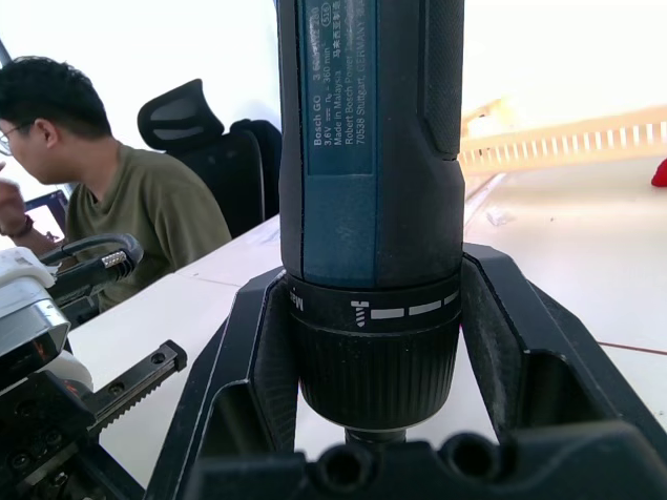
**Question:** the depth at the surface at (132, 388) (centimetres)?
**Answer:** 14.8 cm

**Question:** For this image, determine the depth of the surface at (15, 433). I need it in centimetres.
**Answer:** 11.3 cm

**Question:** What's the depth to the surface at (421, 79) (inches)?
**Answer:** 2.7 in

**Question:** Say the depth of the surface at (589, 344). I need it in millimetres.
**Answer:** 62 mm

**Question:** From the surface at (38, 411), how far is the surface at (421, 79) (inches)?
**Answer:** 5.4 in

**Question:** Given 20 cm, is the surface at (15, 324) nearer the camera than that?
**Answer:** yes

